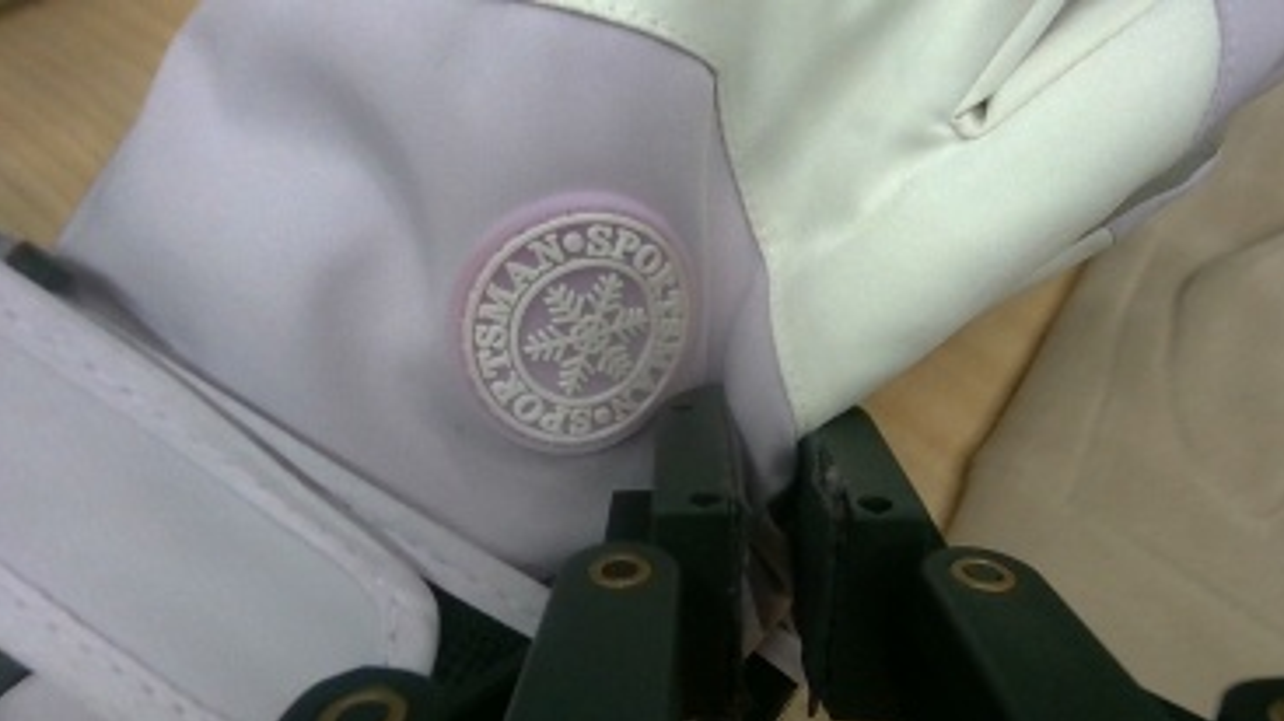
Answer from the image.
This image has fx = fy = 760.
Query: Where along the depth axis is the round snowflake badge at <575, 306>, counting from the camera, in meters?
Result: 0.090
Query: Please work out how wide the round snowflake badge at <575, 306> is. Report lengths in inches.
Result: 1.1
